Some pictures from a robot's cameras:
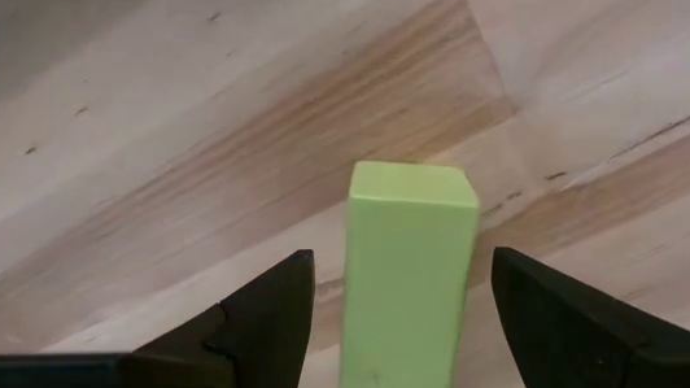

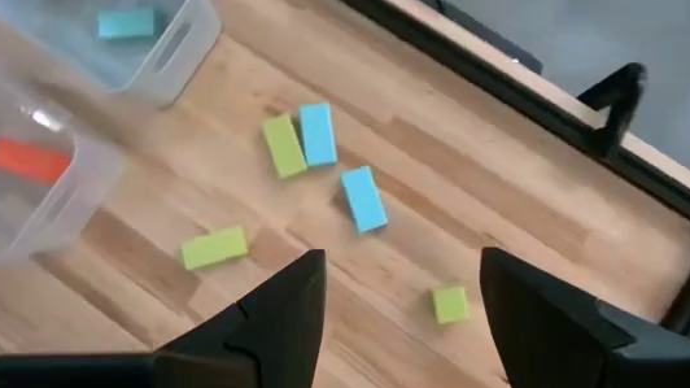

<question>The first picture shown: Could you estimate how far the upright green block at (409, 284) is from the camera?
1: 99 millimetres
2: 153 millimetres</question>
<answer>1: 99 millimetres</answer>
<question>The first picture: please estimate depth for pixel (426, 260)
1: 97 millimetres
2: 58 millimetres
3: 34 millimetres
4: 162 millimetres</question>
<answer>1: 97 millimetres</answer>
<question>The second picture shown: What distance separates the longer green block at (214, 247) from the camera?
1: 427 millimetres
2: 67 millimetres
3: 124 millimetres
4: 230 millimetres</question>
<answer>1: 427 millimetres</answer>
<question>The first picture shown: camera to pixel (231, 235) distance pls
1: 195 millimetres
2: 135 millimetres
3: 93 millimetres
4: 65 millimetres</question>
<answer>2: 135 millimetres</answer>
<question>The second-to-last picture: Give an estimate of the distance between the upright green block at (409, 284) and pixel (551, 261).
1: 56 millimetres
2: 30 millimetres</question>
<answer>1: 56 millimetres</answer>
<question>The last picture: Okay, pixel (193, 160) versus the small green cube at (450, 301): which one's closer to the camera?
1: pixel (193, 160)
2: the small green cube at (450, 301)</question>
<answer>2: the small green cube at (450, 301)</answer>
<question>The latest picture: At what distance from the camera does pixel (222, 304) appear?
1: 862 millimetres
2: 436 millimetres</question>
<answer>2: 436 millimetres</answer>
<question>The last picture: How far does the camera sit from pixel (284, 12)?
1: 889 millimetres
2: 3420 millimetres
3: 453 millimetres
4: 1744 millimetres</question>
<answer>3: 453 millimetres</answer>
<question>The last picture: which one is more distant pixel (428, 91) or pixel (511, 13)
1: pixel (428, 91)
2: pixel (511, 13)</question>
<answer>2: pixel (511, 13)</answer>
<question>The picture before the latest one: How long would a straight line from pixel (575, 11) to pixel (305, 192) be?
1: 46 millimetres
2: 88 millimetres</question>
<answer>2: 88 millimetres</answer>
